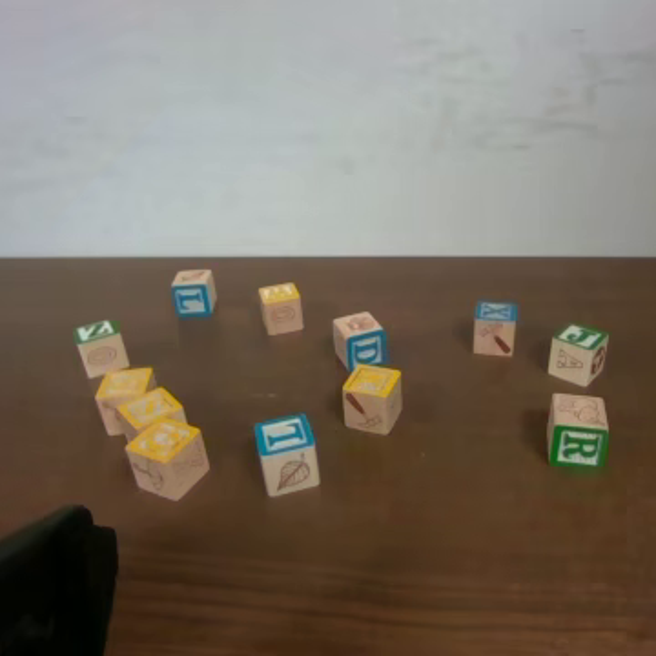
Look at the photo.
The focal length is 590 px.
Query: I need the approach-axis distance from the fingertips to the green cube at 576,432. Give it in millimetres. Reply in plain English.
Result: The forward distance from the fingertips along the tool axis to the green cube at 576,432 is 211 millimetres.
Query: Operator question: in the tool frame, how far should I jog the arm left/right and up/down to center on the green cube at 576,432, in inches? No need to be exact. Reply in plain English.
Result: To line the gripper up with the green cube at 576,432 in its own frame, it should move 4 inches to the right and 5 inches down.
